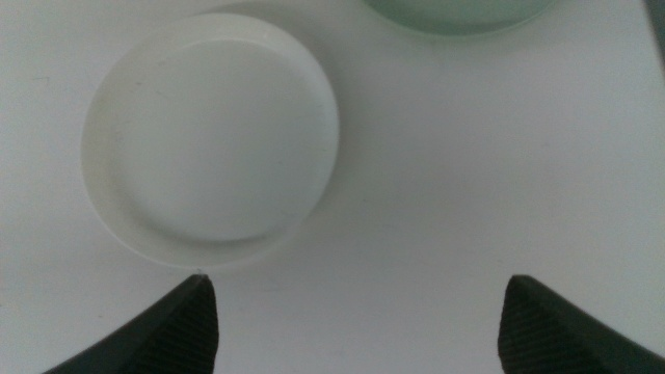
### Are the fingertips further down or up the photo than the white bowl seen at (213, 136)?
Down.

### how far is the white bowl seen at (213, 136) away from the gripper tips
10.0 inches.

